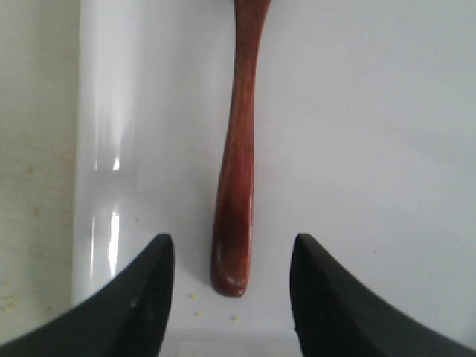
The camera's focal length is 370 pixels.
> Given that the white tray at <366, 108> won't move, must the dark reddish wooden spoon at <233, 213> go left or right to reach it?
Right.
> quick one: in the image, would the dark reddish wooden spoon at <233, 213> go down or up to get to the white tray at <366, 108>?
Up.
